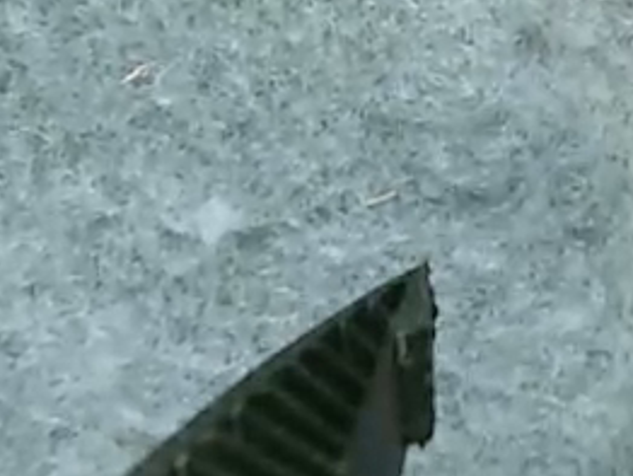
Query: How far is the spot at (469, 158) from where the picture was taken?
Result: 15 cm
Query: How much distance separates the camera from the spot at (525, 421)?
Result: 15 cm
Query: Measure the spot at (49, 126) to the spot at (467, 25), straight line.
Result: 6 cm
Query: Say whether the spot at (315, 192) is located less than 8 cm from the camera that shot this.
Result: no
